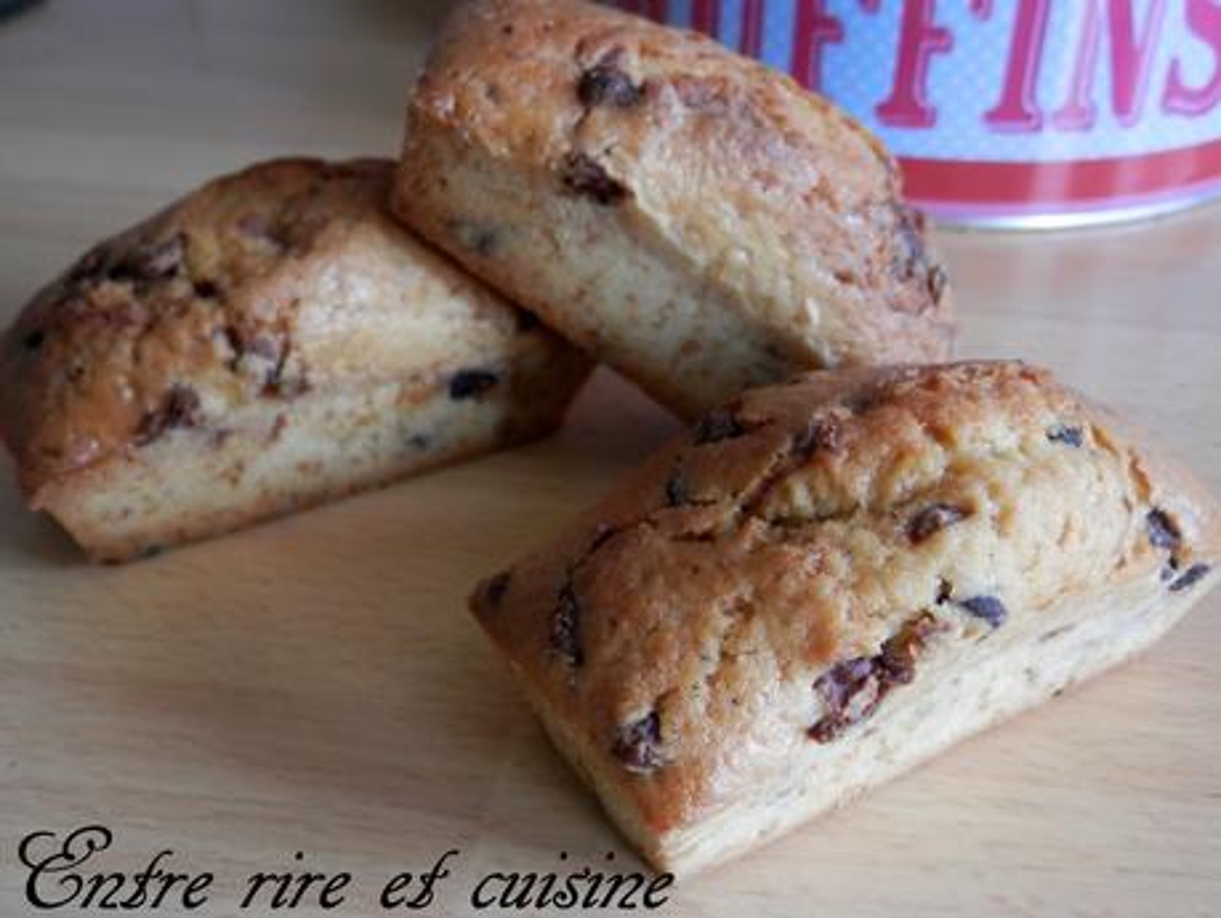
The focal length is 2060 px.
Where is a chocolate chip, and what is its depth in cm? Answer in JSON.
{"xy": [868, 679], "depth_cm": 20.6}
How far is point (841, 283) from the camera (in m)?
0.249
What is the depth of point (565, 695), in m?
0.212
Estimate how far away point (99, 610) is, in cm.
24.9
